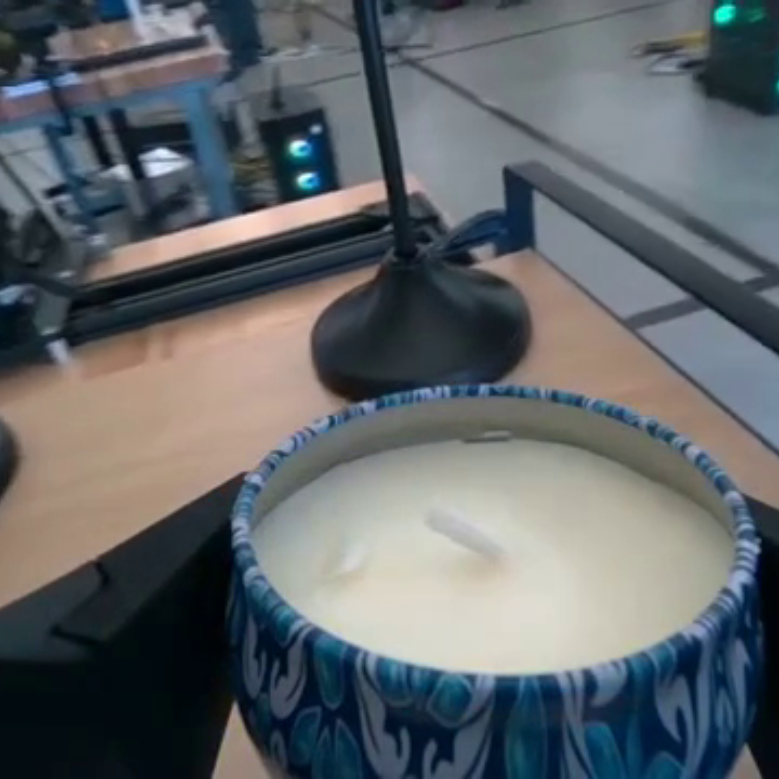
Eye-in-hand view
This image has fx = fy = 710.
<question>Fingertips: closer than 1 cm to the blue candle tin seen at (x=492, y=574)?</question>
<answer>no</answer>
